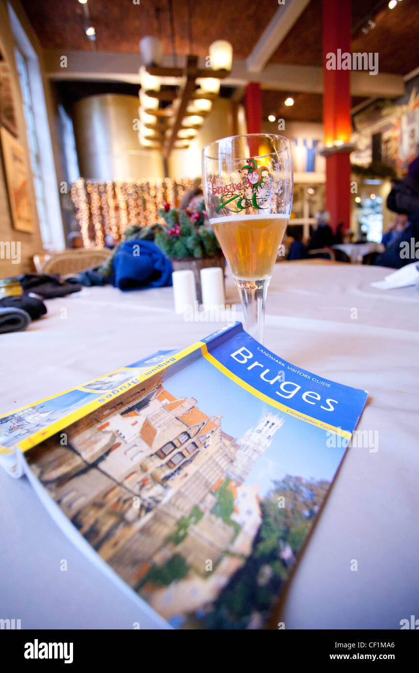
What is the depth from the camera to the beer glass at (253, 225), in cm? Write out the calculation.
Edge pixels: (260, 134), (260, 343)
Physical size across the line of sight ≈ 21.4 cm
Size in the image = 343 - 134 = 209 px
Focal length ≈ 350 px
Depth = focal length * physical size / size in the image = 350 * 21.4 / 209 = 35.8 cm
